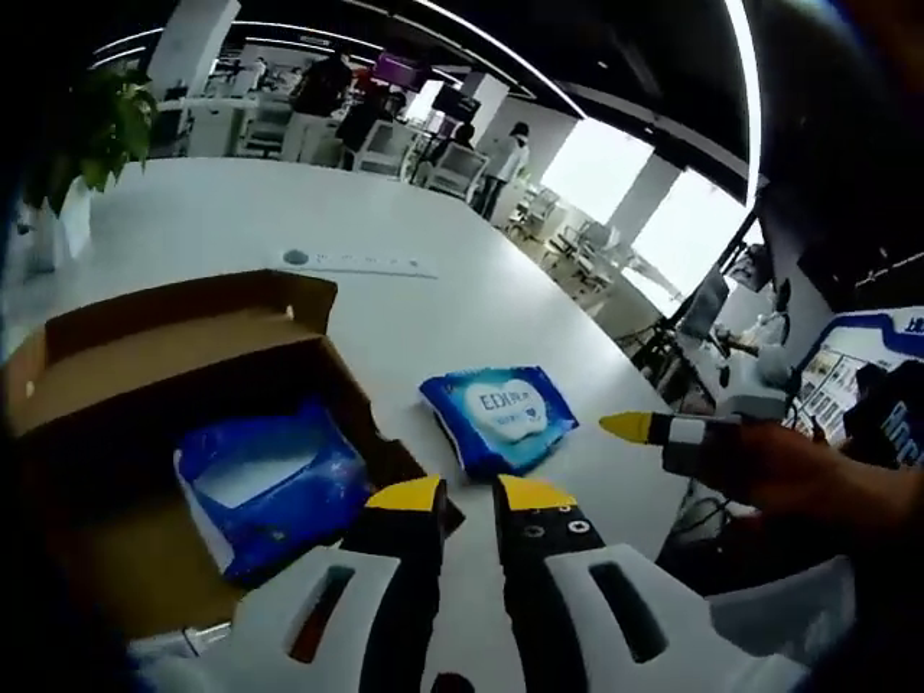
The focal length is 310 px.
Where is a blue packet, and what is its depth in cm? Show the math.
Location: (506, 417)
Endpoints: (478, 369), (533, 468)
Span in the image = √((533 − 478)² + (468 − 369)²) = 113 px
Physical span ≈ 12.1 cm
Distance = focal length × physical span / span in the image = 310 × 12.1 / 113 = 33.2 cm
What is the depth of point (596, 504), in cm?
30.9
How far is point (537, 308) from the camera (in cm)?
64.6
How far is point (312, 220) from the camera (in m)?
0.482
